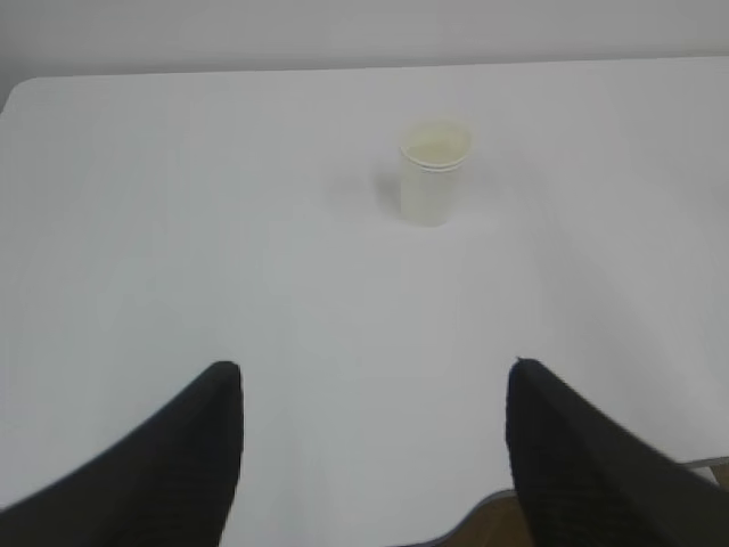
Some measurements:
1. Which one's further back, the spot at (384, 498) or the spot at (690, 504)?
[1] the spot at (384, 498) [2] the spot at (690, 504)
1
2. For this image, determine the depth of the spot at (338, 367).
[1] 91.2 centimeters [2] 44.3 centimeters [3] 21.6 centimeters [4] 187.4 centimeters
2
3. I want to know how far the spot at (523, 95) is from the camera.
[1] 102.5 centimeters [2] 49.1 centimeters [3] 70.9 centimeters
3
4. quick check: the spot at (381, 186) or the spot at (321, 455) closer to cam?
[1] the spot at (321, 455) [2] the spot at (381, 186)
1
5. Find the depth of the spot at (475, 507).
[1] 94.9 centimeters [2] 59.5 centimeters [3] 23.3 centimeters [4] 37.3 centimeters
4
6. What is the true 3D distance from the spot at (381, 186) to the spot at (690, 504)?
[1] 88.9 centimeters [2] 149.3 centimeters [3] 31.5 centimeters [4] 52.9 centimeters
4
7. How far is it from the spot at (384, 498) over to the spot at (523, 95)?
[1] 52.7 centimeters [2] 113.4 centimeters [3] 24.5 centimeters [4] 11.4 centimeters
1
